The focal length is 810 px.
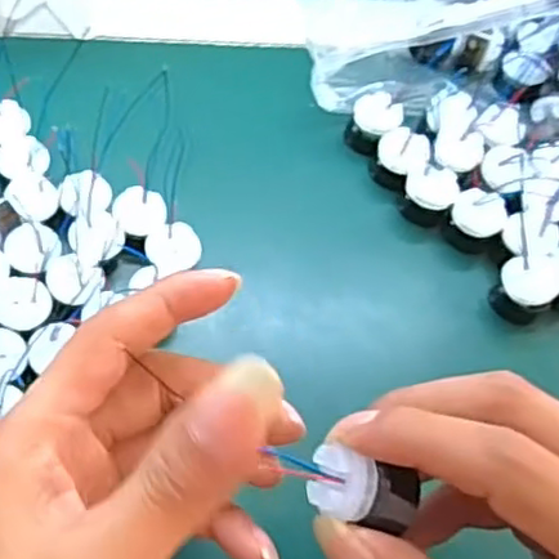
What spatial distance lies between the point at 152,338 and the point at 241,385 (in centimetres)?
5.2

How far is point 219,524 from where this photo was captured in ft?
0.761

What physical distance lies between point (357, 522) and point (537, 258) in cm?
17.2

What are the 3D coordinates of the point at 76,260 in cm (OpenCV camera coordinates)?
(-7.9, -0.7, 30.5)

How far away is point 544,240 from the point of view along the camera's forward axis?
35.4cm

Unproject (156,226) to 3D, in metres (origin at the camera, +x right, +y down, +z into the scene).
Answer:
(-0.050, -0.021, 0.320)

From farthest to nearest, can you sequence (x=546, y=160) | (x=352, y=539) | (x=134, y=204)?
(x=546, y=160) → (x=134, y=204) → (x=352, y=539)

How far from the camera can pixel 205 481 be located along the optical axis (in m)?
0.172

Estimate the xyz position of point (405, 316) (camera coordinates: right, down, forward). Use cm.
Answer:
(4.9, 1.5, 34.5)

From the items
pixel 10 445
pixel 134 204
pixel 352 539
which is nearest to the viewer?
pixel 10 445

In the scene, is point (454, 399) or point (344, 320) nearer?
point (454, 399)

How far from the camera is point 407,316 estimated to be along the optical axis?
0.345m

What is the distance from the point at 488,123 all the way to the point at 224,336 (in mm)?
161

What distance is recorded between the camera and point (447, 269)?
0.362 m

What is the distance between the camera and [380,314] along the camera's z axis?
34.1 cm

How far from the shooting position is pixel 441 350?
345 millimetres

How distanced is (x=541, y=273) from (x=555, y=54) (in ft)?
0.426

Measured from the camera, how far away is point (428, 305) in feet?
1.149

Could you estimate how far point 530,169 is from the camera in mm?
372

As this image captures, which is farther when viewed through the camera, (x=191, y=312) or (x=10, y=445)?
(x=191, y=312)

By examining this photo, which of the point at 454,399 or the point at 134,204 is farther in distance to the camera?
the point at 134,204

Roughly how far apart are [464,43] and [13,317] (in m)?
0.269

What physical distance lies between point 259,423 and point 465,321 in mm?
197
